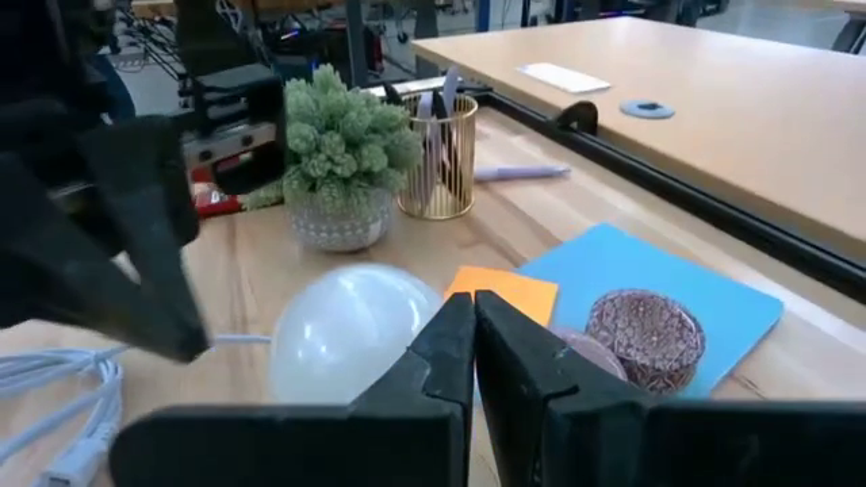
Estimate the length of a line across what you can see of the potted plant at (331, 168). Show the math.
Actual size ≈ 12.9 cm
Edge pixels: (298, 235), (368, 93)
Apparent size = √((368 - 298)² + (235 - 93)²) = 158 px
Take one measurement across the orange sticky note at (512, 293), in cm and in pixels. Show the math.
Actual size ≈ 7.5 cm
Edge pixels: (455, 278), (553, 305)
Apparent size = √((553 - 455)² + (305 - 278)²) = 102 px
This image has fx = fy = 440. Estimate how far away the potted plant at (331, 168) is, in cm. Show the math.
Distance = focal length × actual size / apparent size = 440 × 12.9 / 158 = 35.9 cm
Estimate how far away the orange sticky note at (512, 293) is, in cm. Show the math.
Distance = focal length × actual size / apparent size = 440 × 7.5 / 102 = 32.4 cm
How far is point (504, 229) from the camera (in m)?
0.413
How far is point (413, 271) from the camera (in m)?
0.366
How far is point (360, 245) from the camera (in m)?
0.378
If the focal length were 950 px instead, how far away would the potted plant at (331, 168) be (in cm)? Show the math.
Distance = focal length × actual size / apparent size = 950 × 12.9 / 158 = 77.6 cm
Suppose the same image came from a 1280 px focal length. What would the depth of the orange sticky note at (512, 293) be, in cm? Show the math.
Distance = focal length × actual size / apparent size = 1280 × 7.5 / 102 = 94.1 cm
